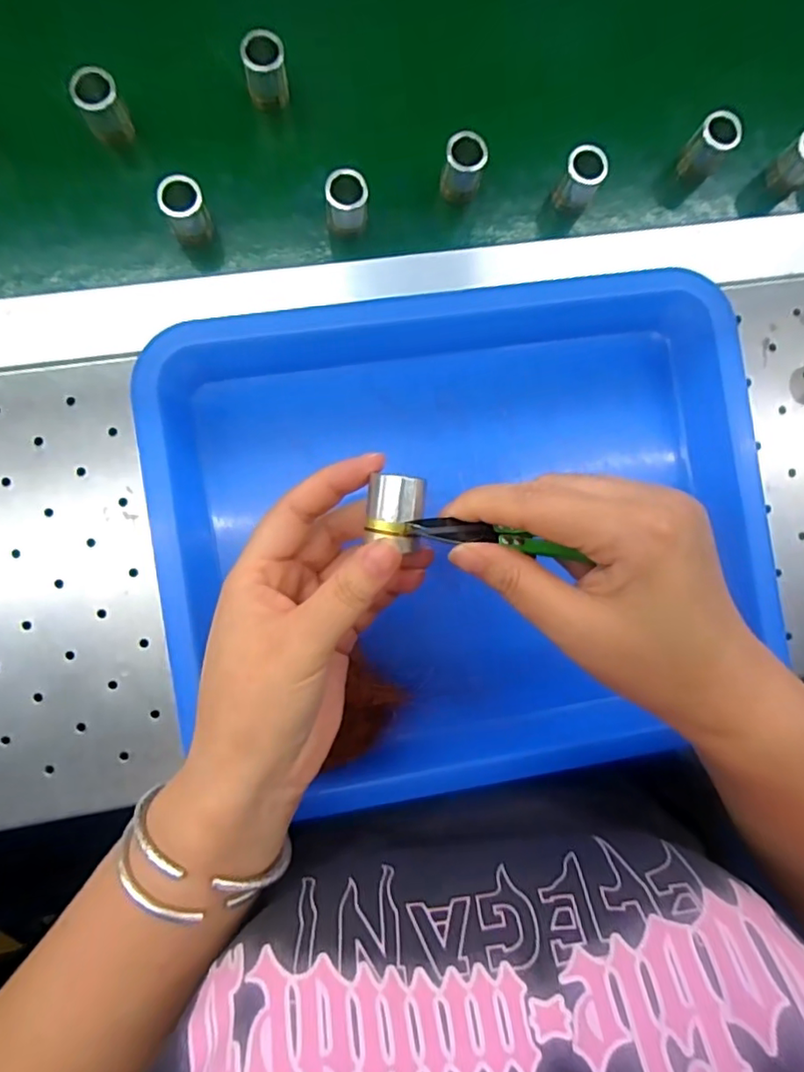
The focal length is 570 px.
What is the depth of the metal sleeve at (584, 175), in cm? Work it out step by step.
Edges: (596, 145), (567, 213)
Real size: about 4.4 cm
Size in the image = sqrt((596 - 567)^2 + (213 - 145)^2) = 74 px
Distance from the camera = focal length * real size / size in the image = 570 * 4.4 / 74 = 33.9 cm
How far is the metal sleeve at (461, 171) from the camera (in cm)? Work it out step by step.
Edges: (470, 130), (456, 203)
Real size: about 4.3 cm
Size in the image = sqrt((470 - 456)^2 + (203 - 130)^2) = 74 px
Distance from the camera = focal length * real size / size in the image = 570 * 4.3 / 74 = 33.1 cm
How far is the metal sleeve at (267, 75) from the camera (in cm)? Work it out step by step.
Edges: (259, 28), (271, 111)
Real size: about 4.7 cm
Size in the image = sqrt((271 - 259)^2 + (111 - 28)^2) = 84 px
Distance from the camera = focal length * real size / size in the image = 570 * 4.7 / 84 = 31.9 cm
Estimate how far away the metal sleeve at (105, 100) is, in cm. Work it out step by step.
Edges: (81, 66), (118, 146)
Real size: about 4.9 cm
Size in the image = sqrt((118 - 81)^2 + (146 - 66)^2) = 88 px
Distance from the camera = focal length * real size / size in the image = 570 * 4.9 / 88 = 31.7 cm
